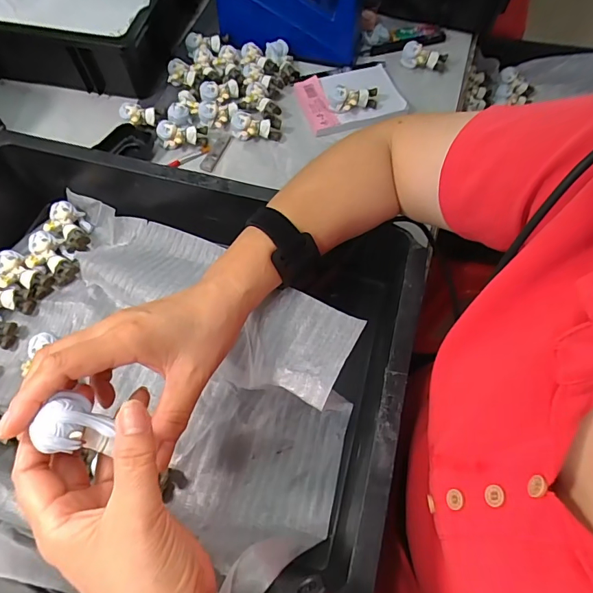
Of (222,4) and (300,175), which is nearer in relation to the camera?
(300,175)

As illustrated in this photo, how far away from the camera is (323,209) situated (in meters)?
0.32

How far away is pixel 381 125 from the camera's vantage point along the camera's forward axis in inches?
13.59

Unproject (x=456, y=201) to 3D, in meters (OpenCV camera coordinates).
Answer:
(0.111, -0.066, 0.294)

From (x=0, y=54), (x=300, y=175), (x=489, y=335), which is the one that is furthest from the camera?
(x=0, y=54)

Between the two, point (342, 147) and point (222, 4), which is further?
point (222, 4)

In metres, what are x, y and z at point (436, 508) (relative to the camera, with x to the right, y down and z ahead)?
(0.089, 0.136, 0.269)

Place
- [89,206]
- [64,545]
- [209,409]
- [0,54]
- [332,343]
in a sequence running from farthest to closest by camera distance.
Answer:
[0,54] → [89,206] → [209,409] → [332,343] → [64,545]

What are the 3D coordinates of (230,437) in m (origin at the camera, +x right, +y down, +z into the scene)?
(-0.057, 0.122, 0.364)

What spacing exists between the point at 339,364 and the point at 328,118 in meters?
0.35

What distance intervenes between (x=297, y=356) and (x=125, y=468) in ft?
0.45

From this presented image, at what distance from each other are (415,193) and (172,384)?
9.10 inches

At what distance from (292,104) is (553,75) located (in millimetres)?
405

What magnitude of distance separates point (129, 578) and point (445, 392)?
201 millimetres

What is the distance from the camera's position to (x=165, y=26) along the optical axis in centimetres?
56.4

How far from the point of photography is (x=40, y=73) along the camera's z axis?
542 mm

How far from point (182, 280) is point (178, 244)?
48mm

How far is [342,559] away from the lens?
0.32 metres

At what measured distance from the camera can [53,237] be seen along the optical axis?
0.45 metres

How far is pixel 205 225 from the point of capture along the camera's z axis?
45.1 cm

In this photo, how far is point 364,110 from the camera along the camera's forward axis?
0.52m

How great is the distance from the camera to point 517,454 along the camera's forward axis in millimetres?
231

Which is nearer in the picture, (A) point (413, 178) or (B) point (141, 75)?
(A) point (413, 178)
